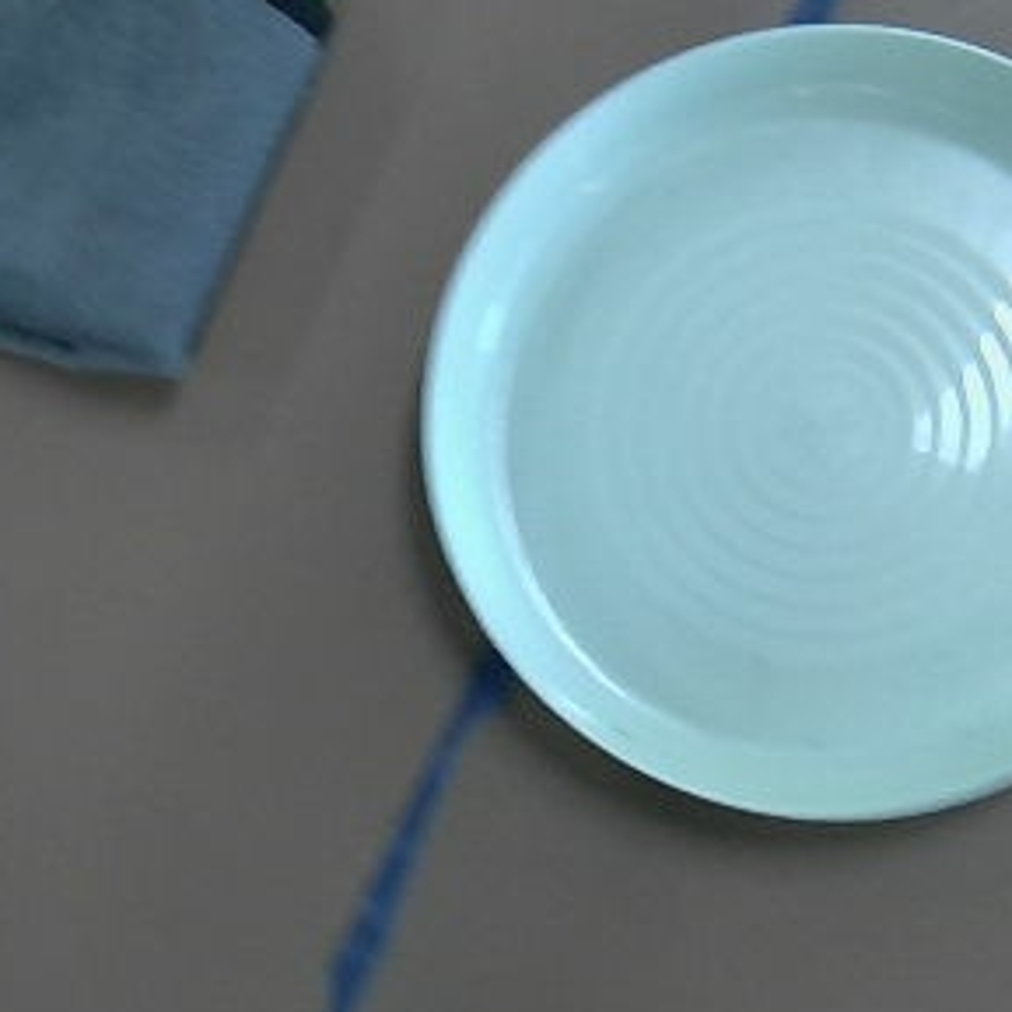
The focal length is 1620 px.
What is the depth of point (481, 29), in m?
0.407
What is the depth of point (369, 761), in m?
0.382
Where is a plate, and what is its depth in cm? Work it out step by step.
Position in the image: (835, 421)
Endpoints: (836, 26), (836, 817)
Span in pixels = 817 - 26 = 791 px
Physical span ~ 18.9 cm
Depth = focal length * physical span / span in pixels = 1620 * 18.9 / 791 = 38.7 cm
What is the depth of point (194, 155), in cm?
40.0
